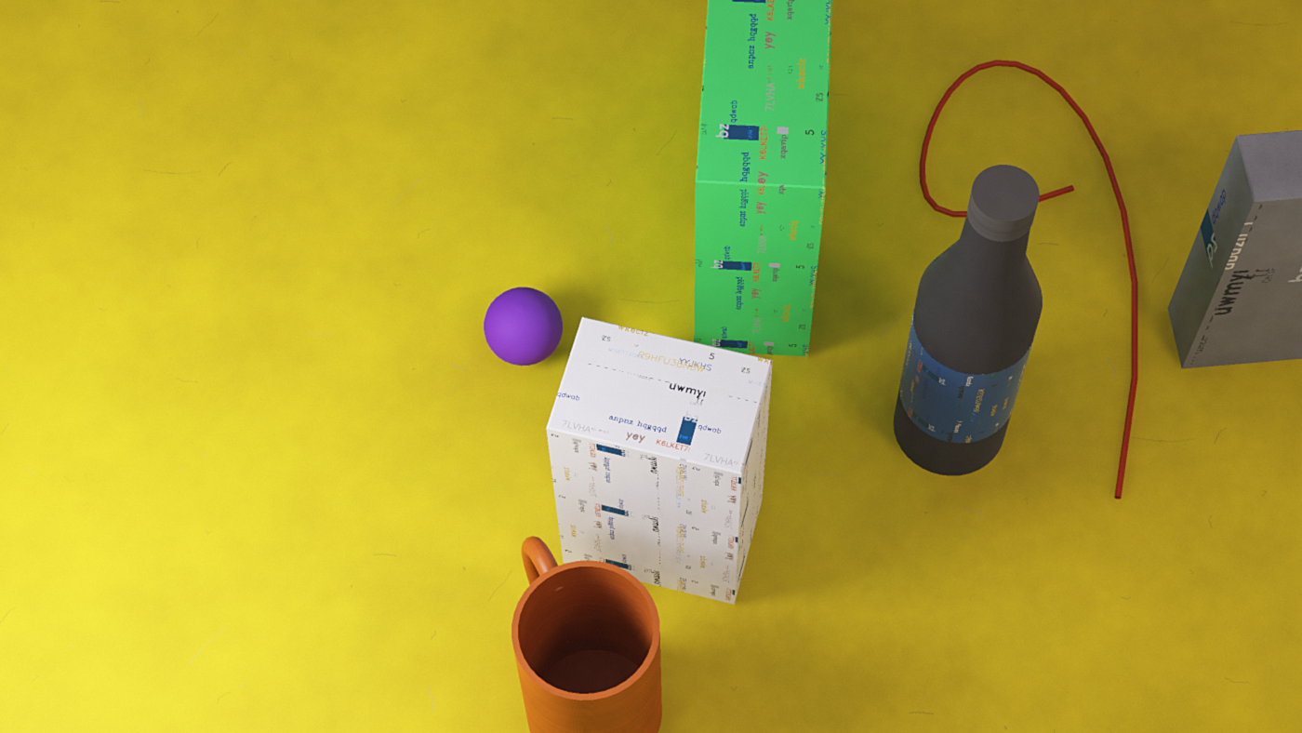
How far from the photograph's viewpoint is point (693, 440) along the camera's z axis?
98.5 centimetres

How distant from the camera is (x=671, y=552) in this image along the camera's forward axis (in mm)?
1077

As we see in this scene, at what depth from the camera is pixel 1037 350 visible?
1185 mm

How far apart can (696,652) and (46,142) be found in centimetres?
49.0

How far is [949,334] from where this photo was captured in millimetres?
1027

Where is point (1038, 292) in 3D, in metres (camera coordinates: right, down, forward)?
(0.185, -0.035, 1.032)

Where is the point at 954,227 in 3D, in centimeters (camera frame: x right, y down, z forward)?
(17.2, -7.9, 122.3)

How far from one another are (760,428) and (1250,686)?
0.958ft

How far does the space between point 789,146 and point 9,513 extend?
458mm

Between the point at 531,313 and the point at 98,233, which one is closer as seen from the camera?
the point at 531,313

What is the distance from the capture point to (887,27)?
50.75 inches

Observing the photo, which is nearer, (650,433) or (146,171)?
(650,433)

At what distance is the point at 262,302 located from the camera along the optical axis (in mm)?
1205

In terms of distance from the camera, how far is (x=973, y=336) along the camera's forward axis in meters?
1.022

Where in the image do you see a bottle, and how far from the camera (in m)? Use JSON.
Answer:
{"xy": [972, 331], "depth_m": 1.020}

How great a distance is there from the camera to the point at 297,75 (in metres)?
1.278

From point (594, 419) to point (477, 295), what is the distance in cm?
23.5

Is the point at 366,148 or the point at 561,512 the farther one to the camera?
the point at 366,148
